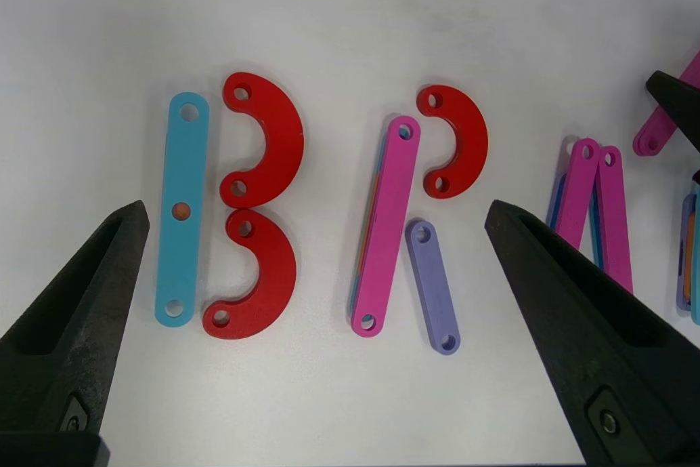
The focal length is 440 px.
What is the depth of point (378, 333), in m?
0.258
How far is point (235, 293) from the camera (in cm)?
24.5
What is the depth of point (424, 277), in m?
0.267
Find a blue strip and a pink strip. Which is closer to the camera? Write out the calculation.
Blue strip: pixel (190, 108), depth: about 22.6 cm
Pink strip: pixel (401, 147), depth: about 25.4 cm
Compare the depths: 22.6 < 25.4
Closer: blue strip
